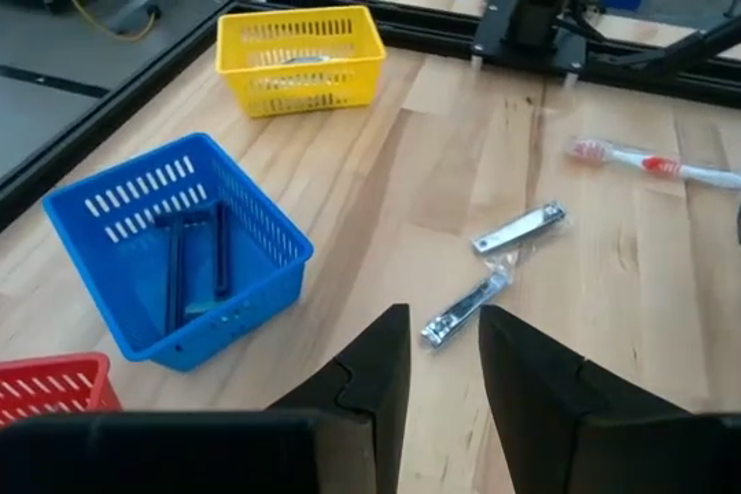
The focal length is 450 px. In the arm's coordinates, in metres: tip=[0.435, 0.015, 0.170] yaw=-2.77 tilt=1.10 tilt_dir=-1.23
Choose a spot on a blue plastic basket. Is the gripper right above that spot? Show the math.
Blue plastic basket: at (261, 225)
Where the gripper would land: below the picture
Gap right in the picture: about -0.107 m
Gap up in the picture: about 0.165 m
Picture right, in the arm's axes = (cos(yaw), sin(yaw)) = (cos(-2.77), sin(-2.77)) = (-0.932, -0.363)
Picture up, in the arm's axes = (-sin(yaw), cos(yaw)) = (0.363, -0.932)
Move = gap right * picture right + gap up * picture up = -0.107 * (-0.932, -0.363) + 0.165 * (0.363, -0.932) = (0.160, -0.115) m
Target = tip + move = (0.435, 0.015) + (0.160, -0.115) = (0.595, -0.100) m
Distance to move = sqrt(0.160^2 + (-0.115)^2) = 0.197 m
Lined up (within 0.02 m)? 0.197 >= 0.02, so no
